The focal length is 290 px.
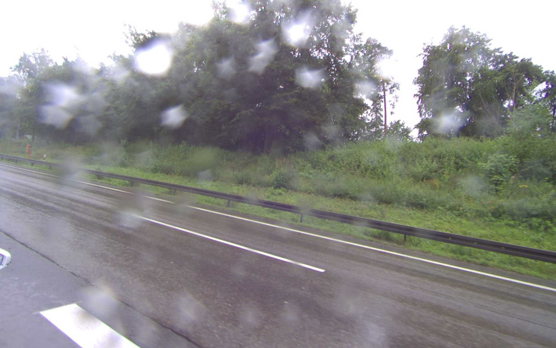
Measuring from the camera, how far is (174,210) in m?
10.9

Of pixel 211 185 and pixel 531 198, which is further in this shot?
pixel 211 185

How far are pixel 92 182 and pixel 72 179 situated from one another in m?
1.40

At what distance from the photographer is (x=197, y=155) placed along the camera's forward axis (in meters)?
24.5

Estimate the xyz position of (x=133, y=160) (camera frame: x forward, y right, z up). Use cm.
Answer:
(2420, -1237, 172)

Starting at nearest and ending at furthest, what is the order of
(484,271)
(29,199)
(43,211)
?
(43,211), (484,271), (29,199)

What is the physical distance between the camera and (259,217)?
12.5 metres

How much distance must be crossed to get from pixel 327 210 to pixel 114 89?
2251 centimetres

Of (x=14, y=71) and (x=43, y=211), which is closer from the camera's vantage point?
(x=43, y=211)

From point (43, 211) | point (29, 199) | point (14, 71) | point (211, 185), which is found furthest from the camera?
point (14, 71)

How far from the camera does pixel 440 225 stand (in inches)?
426

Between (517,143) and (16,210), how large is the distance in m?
19.7

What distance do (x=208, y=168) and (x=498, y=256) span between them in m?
15.4

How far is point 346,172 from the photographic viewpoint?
55.2ft

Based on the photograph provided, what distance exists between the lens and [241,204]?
14.4m

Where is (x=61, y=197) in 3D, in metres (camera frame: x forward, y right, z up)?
(9.73, -7.41, -0.50)

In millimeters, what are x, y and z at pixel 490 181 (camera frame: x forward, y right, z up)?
(13262, 9787, 0)

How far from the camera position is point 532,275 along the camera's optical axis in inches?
308

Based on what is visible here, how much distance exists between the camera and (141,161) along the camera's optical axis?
22.9 m

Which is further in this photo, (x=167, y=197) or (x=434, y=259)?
(x=167, y=197)

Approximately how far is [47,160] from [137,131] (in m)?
9.13

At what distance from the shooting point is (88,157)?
88.6ft

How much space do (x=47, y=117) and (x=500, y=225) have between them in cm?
5133
